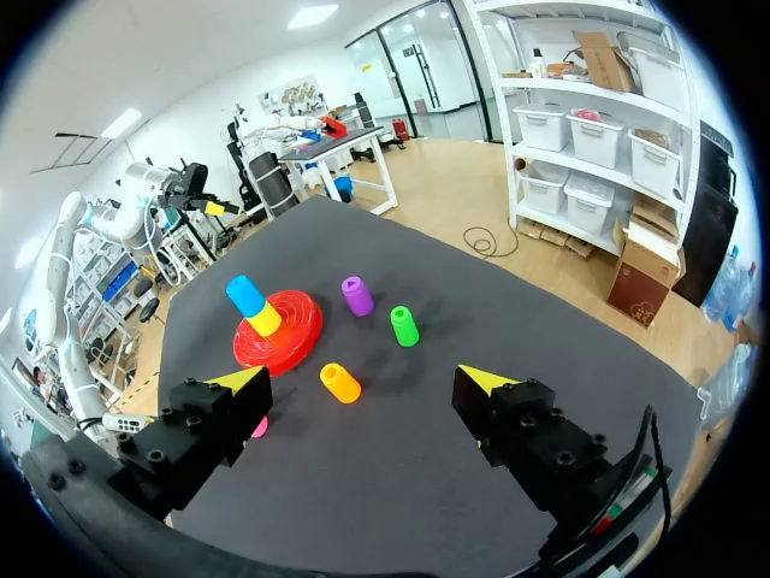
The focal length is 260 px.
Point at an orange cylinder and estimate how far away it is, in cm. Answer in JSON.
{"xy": [343, 385], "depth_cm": 26.6}
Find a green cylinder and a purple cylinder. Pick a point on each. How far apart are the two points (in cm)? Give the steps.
Green cylinder: pixel (407, 336), depth ≈ 31.3 cm
Purple cylinder: pixel (354, 289), depth ≈ 36.4 cm
Offset across the image ≈ 9.0 cm
Depth offset = 36.4 - 31.3 = 5.1 cm
Distance = √(offset across the image² + depth offset²) = √(9.0² + 5.1²) = 10.3 cm
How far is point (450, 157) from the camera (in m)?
2.612
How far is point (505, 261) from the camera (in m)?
1.283
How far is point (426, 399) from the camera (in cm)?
26.4
